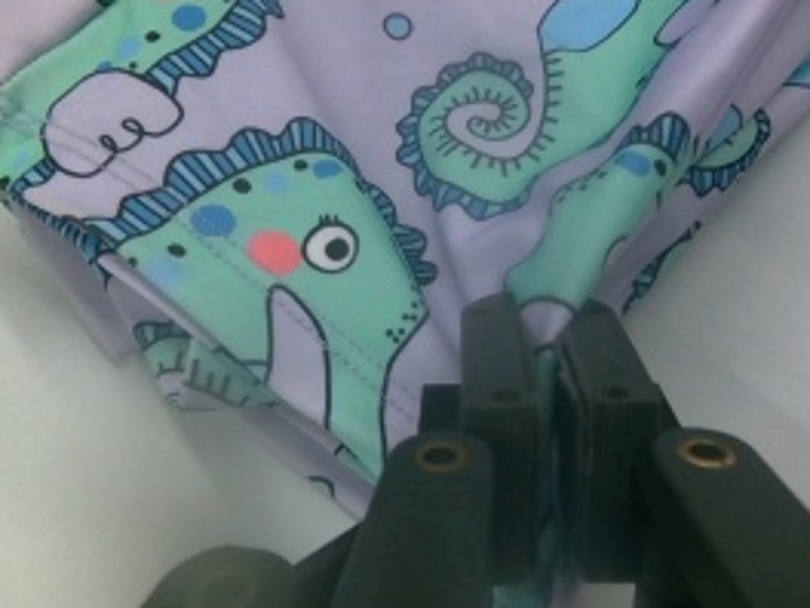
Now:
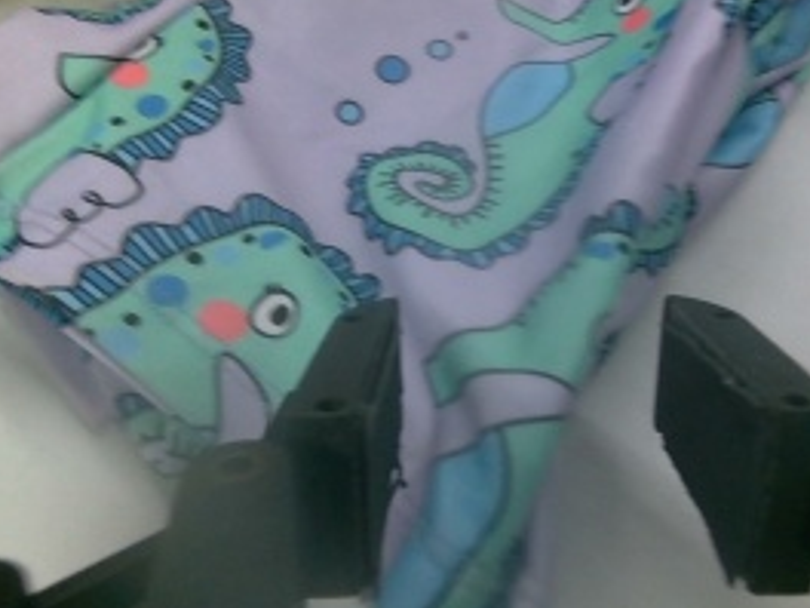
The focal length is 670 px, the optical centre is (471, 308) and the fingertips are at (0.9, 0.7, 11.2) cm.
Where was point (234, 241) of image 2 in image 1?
[284, 167]
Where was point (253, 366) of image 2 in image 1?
[307, 301]
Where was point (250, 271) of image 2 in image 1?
[302, 201]
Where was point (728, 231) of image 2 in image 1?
[802, 154]
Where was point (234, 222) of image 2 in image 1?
[283, 147]
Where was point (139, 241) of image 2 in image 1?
[183, 170]
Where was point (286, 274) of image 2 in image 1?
[341, 205]
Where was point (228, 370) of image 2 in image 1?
[281, 304]
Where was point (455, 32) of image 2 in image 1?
out of view
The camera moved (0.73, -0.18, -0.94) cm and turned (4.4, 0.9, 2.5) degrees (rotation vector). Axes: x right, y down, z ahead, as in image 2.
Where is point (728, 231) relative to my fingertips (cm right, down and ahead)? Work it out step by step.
Same point in image 1: (802, 154)
Lens distortion: small
With the camera's turn undone = (802, 154) rotated by (-4.4, -0.9, -2.5) degrees = (778, 195)
Parallax in x = 778 − 728 = 50 px
Pixels from centre = 778 − 471 = 307 px
Depth = (focal length × move right − pixels from centre × move ahead) ÷ parallax = (670 × 0.73 − 307 × (-0.94)) ÷ 50 = (489.1 − (-288.58)) ÷ 50 = 777.68 ÷ 50 = 15.6 cm
Right of the camera = (x − centre x) × depth ÷ focal length = (728 − 471) × 15.6 ÷ 670 = 6.0 cm
Down from the camera = (y − centre y) × depth ÷ focal length = (231 − 308) × 15.6 ÷ 670 = -1.8 cm
From the fingertips = (right, down, depth) − fingertips = (6.0, -1.8, 15.6) − (0.9, 0.7, 11.2) = (5.1, -2.5, 4.4) cm
Between the fingers? no
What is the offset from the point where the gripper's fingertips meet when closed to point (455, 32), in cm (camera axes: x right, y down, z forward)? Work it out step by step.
Same point in image 1: out of view, so can't triangulate
Depth by eye ≈ 19.1 cm
Right of the camera = (x − centre x) × depth ÷ focal length = (455 − 471) × 19.1 ÷ 670 = -0.5 cm
Down from the camera = (y − centre y) × depth ÷ focal length = (32 − 308) × 19.1 ÷ 670 = -7.9 cm
From the fingertips = (right, down, depth) − fingertips = (-0.5, -7.9, 19.1) − (0.9, 0.7, 11.2) = (-1.4, -8.6, 7.9) cm
Between the fingers? no
